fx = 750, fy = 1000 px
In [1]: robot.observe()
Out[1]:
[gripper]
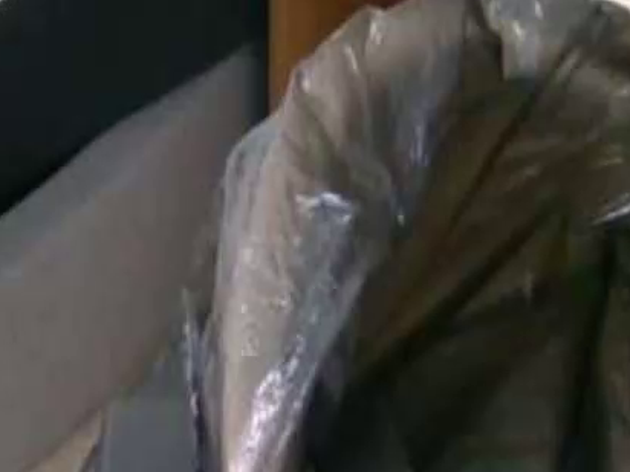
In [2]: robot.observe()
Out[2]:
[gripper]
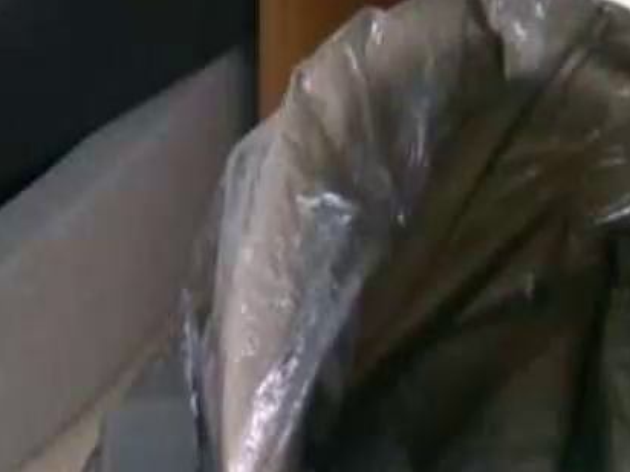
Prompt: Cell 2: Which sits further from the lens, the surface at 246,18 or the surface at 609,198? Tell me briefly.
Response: The farther one is the surface at 246,18.

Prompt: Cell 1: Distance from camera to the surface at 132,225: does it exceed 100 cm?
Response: no

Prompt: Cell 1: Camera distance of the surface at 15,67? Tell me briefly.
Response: The surface at 15,67 sits about 58.4 cm away.

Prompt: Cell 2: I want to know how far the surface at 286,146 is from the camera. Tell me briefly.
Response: Roughly 14.9 cm from the viewpoint.

